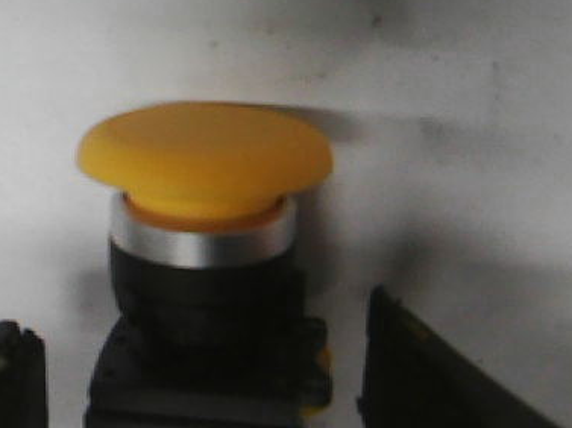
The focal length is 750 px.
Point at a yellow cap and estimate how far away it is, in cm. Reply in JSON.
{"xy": [198, 166], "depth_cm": 10.3}
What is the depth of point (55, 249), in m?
0.141
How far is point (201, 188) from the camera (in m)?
0.102
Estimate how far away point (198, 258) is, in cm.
10.4
